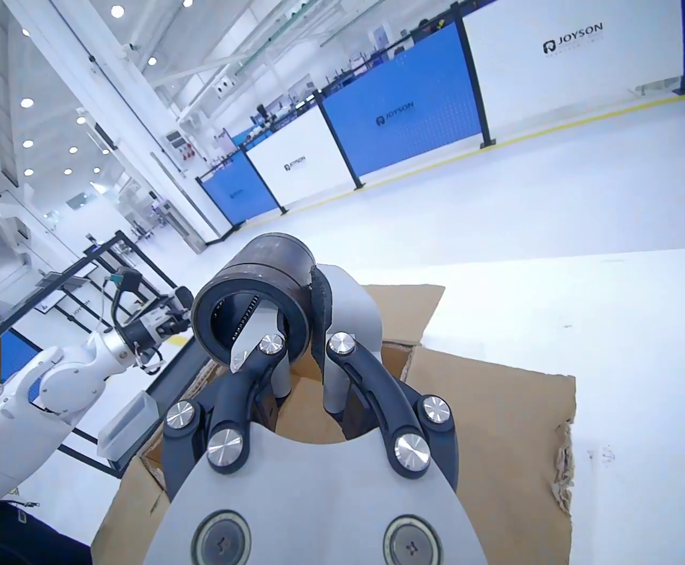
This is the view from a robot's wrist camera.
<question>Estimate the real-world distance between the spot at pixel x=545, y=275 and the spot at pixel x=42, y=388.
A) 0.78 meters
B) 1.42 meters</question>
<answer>A</answer>
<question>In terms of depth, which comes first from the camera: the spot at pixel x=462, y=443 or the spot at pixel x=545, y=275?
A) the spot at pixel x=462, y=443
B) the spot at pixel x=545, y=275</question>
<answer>A</answer>
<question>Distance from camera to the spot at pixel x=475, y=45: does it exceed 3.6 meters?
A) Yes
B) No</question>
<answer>B</answer>
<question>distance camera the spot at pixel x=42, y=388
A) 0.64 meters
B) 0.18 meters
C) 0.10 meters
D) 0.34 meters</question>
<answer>D</answer>
